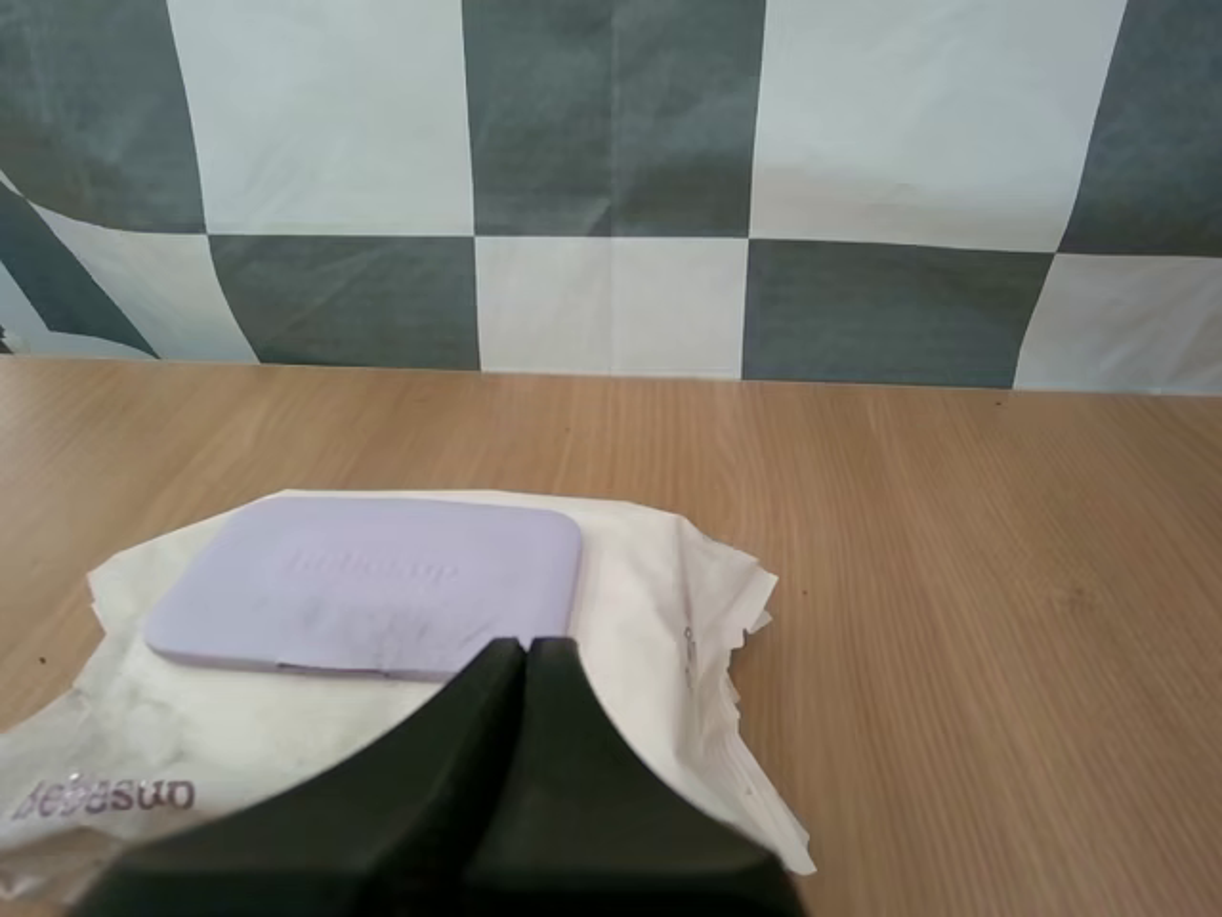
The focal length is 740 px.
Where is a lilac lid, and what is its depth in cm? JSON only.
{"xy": [375, 585], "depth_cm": 19.7}
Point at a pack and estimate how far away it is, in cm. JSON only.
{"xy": [650, 631], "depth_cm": 19.5}
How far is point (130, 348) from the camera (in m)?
0.482
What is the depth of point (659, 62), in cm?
37.2
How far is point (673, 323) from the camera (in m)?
0.429
